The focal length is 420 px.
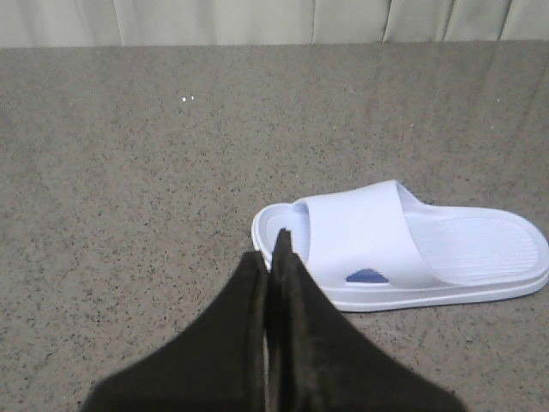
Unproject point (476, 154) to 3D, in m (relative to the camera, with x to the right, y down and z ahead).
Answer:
(0.222, -0.035, 0.467)

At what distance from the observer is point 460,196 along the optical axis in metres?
0.417

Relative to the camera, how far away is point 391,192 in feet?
1.092

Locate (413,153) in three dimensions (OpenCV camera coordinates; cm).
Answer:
(15.5, -3.8, 47.3)

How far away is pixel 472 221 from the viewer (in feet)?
1.181

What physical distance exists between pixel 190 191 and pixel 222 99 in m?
0.191

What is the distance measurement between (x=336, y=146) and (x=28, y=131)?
0.377 meters

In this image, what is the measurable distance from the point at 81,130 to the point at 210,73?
0.209 metres

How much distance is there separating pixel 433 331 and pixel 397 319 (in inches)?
1.02

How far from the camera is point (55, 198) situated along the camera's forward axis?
42.6 cm

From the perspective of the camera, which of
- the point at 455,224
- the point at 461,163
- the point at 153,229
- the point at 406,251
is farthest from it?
the point at 461,163

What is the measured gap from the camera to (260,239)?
1.130 feet

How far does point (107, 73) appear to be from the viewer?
0.641 metres

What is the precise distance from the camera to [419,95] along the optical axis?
1.875 feet

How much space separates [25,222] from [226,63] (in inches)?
14.90

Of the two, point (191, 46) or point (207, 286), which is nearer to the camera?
point (207, 286)

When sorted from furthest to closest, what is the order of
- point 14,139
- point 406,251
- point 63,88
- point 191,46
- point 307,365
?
point 191,46 > point 63,88 > point 14,139 > point 406,251 > point 307,365

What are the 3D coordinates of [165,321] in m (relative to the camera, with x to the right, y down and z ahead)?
(-0.082, 0.101, 0.319)

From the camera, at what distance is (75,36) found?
708mm

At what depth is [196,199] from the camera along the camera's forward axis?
1.382 feet

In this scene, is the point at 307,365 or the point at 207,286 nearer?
the point at 307,365

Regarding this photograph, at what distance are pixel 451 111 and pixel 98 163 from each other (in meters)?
0.433

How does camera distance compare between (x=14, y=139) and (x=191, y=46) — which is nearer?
(x=14, y=139)
